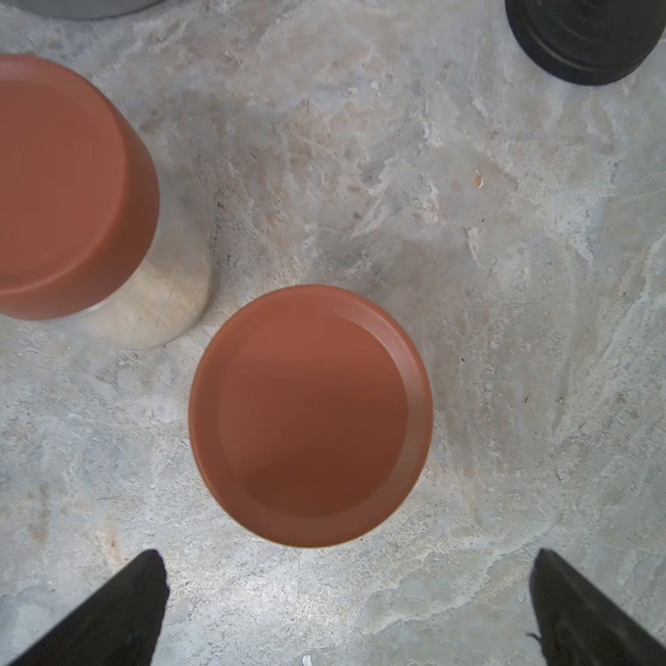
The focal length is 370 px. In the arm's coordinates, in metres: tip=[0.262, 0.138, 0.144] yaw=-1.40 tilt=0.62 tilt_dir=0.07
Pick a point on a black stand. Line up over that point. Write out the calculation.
Black stand: at (589, 40)
Where the gripper would land: (339, 535)
Gap right in the picture ≈ 0.176 m
Gap up in the picture ≈ 0.274 m
Picture right, in the arm's axes = (cos(yaw), sin(yaw)) = (cos(-1.40), sin(-1.40)) = (0.170, -0.985)
Picture up, in the arm's axes = (-sin(yaw), cos(yaw)) = (0.985, 0.170)
Move = gap right * picture right + gap up * picture up = 0.176 * (0.170, -0.985) + 0.274 * (0.985, 0.170) = (0.300, -0.127) m
Goal = tip + move = (0.262, 0.138) + (0.300, -0.127) = (0.562, 0.011) m
Distance to move = sqrt(0.300^2 + (-0.127)^2) = 0.326 m
Already lined up (within 0.02 m)? 0.326 >= 0.02, so no
